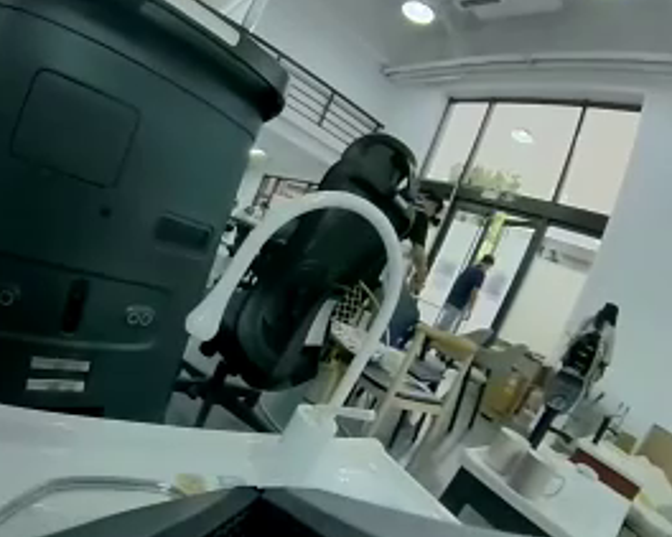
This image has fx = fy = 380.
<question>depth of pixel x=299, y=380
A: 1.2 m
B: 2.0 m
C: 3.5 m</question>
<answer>A</answer>
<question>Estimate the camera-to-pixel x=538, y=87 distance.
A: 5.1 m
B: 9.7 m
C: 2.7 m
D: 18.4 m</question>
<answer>A</answer>
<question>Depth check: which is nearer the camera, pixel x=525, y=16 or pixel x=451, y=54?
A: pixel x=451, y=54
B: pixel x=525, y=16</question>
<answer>B</answer>
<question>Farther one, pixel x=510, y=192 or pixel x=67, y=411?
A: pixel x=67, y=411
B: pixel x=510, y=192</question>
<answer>B</answer>
